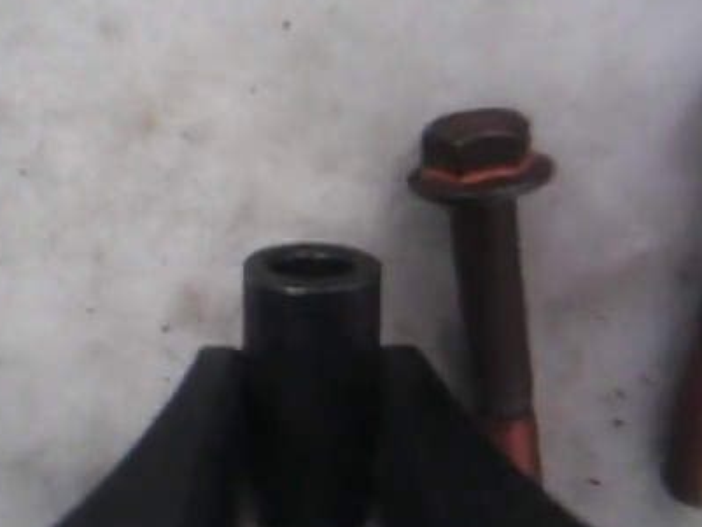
A string stretched from the short black metal tube sleeve at pixel (310,324) to the white cloth-covered bench at pixel (14,53) would measure 0.06m.
From the lens, the short black metal tube sleeve at pixel (310,324) is about 0.10m away.
The z-distance from the camera to the white cloth-covered bench at pixel (14,53) is 0.12m.
The distance from the camera to the spot at pixel (512,63) is 0.13m.
Weighing the spot at pixel (161,205) against the spot at pixel (422,508) for camera distance, the nearer is the spot at pixel (422,508).
The spot at pixel (477,88) lies at roughly 0.13m from the camera.
The spot at pixel (14,217) lies at roughly 0.13m from the camera.
